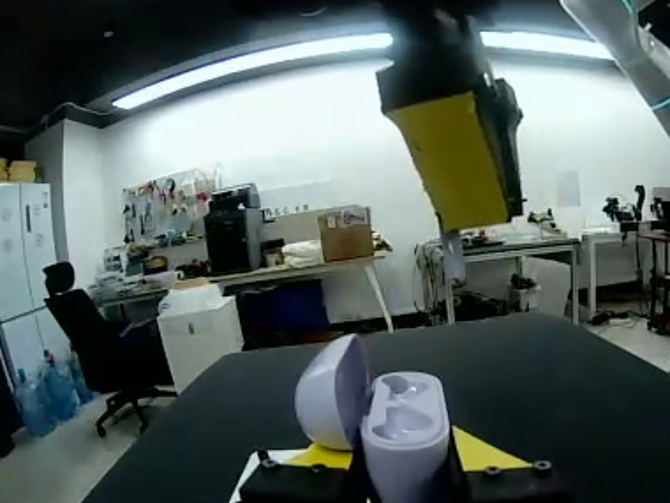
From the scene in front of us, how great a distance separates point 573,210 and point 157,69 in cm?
374.5

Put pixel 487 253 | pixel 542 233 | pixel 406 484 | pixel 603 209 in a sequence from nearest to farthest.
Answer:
1. pixel 406 484
2. pixel 487 253
3. pixel 542 233
4. pixel 603 209

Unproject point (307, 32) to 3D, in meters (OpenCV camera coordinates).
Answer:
(-0.304, -1.768, 2.653)

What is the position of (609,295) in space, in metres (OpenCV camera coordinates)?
(2.572, 0.370, 2.815)

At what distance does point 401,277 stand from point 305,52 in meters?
2.08

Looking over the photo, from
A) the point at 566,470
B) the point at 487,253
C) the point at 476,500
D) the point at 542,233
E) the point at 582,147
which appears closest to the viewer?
the point at 476,500

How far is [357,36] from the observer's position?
8.212 feet

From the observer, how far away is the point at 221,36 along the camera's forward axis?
274.5cm

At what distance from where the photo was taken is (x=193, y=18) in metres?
2.54

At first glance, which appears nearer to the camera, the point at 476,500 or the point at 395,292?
the point at 476,500

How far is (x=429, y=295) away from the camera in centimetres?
286.5

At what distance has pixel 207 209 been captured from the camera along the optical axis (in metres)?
3.22

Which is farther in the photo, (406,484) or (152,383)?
(152,383)

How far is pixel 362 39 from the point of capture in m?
2.61

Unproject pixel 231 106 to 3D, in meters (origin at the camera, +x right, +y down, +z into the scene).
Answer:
(-1.013, -1.356, 3.243)

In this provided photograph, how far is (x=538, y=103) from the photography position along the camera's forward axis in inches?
113.27

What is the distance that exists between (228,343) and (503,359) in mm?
1956

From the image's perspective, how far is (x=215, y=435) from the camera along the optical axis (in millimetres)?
404

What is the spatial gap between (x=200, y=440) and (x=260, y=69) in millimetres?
3428

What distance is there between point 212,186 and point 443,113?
133.42 inches

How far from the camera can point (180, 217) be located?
3267 millimetres

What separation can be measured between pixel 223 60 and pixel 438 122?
321.7 centimetres
